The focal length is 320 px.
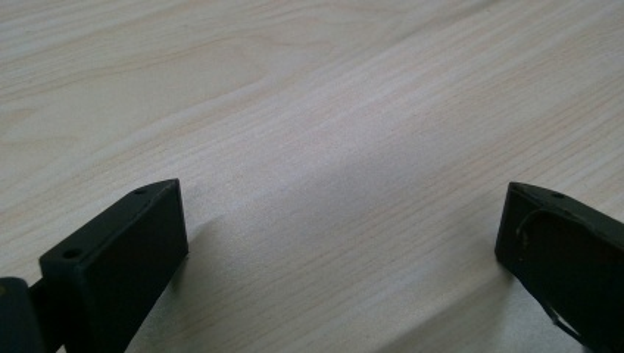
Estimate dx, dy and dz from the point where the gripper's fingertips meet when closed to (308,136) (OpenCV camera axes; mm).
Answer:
(-11, -22, 2)

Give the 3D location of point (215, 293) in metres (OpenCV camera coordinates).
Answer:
(-0.028, 0.034, 0.093)

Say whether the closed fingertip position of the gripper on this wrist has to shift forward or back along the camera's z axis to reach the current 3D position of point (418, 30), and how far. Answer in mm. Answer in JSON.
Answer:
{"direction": "forward", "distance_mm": 26}

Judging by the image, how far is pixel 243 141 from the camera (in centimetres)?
11.5

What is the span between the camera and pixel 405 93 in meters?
0.124

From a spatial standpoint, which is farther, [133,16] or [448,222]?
[133,16]

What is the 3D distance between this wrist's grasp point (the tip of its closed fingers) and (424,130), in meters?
0.039

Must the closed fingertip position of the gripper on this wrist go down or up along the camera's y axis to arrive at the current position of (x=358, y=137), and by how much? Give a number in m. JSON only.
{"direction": "up", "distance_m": 0.022}

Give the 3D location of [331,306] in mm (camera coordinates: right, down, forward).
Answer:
(6, 37, 90)

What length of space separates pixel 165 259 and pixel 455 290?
7.9 cm

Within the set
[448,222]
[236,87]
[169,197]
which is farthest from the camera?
[236,87]

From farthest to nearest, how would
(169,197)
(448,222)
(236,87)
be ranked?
1. (236,87)
2. (448,222)
3. (169,197)

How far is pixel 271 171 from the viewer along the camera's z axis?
109 mm

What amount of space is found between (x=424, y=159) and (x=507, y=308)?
5.0 centimetres

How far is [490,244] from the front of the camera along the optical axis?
0.098m

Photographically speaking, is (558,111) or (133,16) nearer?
(558,111)

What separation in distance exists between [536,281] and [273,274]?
0.220 ft

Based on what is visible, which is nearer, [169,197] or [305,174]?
[169,197]

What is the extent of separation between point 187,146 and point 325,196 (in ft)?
0.173

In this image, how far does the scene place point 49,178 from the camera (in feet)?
0.357

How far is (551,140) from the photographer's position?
113 millimetres

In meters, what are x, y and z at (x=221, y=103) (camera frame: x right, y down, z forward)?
(-0.035, -0.028, 0.123)

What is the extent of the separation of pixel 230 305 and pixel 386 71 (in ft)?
0.338

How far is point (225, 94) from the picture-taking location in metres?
0.125

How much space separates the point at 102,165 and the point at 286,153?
64 mm

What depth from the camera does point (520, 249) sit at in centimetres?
7.8

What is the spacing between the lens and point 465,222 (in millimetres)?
100
